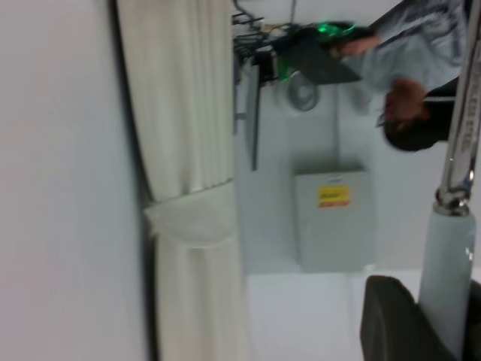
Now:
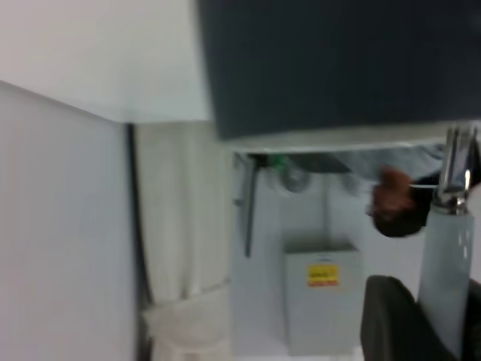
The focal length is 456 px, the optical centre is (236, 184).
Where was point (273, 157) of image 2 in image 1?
[279, 68]
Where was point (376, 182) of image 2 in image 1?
[389, 91]
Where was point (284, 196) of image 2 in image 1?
[293, 117]
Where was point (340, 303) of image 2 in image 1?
[350, 222]
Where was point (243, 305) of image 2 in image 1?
[253, 227]
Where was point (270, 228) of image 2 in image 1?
[279, 150]
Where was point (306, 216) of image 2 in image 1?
[315, 137]
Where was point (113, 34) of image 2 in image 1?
out of view
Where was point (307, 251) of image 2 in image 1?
[316, 172]
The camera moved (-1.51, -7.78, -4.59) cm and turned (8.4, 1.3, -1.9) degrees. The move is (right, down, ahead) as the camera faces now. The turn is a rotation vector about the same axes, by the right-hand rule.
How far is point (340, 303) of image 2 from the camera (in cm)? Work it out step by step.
Same point in image 1: (350, 222)
Lens distortion: small
Without the rotation = (350, 222) rotated by (-8.4, -1.3, 1.9) degrees = (339, 294)
Parallax in y = 294 - 303 = -9 px, too small to triangulate
Depth ~ 385.3 cm
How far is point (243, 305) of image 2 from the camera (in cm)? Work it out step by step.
Same point in image 1: (253, 227)
Lens distortion: small
Without the rotation = (253, 227) rotated by (-8.4, -1.3, 1.9) degrees = (240, 296)
Parallax in y = 296 - 305 = -9 px, too small to triangulate
Depth ~ 388.6 cm
